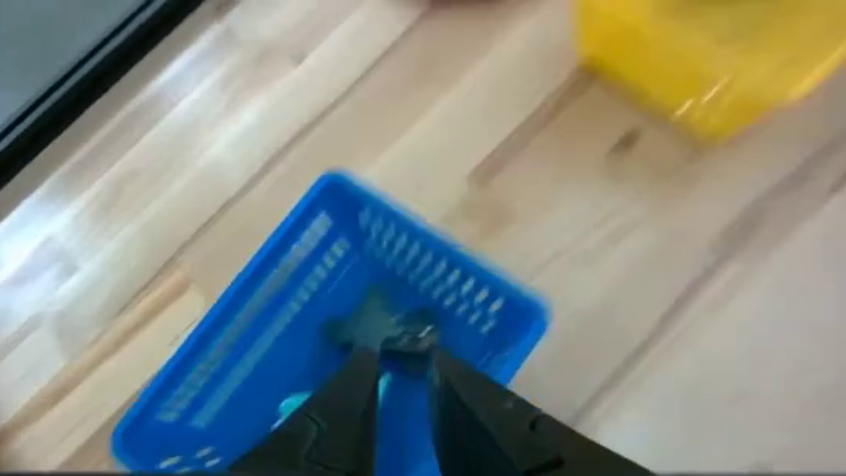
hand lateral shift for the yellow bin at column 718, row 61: right: 143 millimeters
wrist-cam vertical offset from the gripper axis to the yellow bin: up: 72 millimeters
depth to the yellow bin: 210 millimeters
